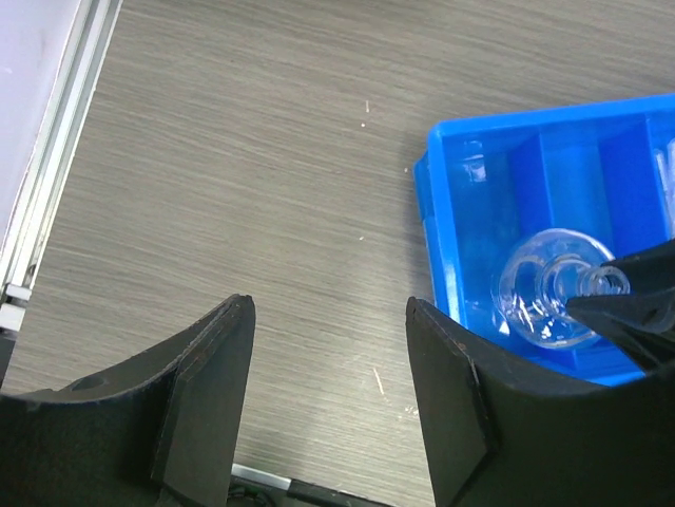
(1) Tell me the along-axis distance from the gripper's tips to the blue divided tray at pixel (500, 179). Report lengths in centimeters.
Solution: 20.2 cm
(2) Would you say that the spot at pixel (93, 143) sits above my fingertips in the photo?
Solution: yes
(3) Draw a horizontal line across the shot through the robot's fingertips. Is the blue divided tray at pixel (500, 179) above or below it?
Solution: above
